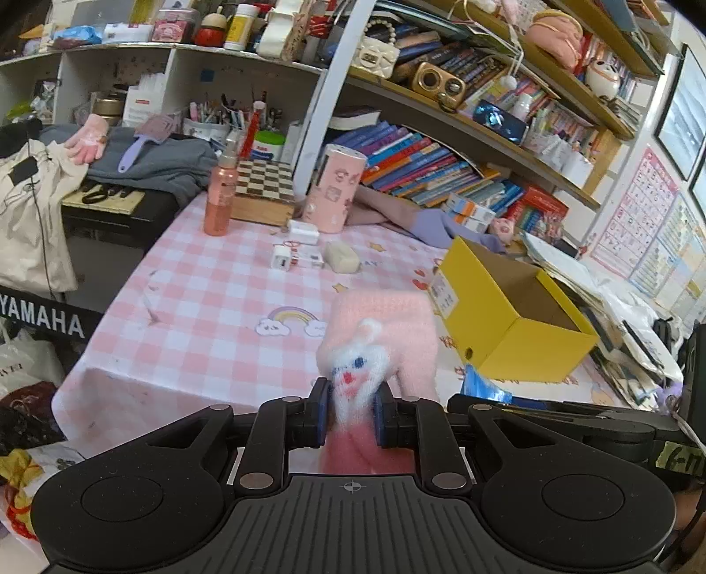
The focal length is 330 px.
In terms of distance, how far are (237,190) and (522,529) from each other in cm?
61.6

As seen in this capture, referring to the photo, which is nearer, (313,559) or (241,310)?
(313,559)

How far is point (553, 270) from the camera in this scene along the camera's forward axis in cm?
73.7

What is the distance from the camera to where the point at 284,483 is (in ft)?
0.198

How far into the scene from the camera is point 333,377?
13.2 cm

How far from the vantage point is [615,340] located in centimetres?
61.3

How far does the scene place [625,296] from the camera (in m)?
1.325

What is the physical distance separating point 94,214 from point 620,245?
209.6 cm

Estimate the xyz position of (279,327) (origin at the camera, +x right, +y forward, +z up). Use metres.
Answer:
(-0.091, 0.393, -0.027)

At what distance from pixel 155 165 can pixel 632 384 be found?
115.3 centimetres

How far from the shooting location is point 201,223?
0.514 metres

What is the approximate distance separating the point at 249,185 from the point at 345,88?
1.688 feet

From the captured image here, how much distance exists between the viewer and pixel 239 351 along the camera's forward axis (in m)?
0.341

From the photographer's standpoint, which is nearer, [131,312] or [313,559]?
[313,559]

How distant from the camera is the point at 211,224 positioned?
0.483 meters

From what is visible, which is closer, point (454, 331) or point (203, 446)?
point (203, 446)

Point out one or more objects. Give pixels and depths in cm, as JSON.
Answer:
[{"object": "fuzzy pink glove", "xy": [379, 340], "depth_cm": 14.7}, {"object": "pink checked tablecloth", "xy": [212, 304], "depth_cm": 38.0}]

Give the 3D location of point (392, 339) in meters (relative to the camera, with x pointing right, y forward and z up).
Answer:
(0.017, 0.150, -0.016)
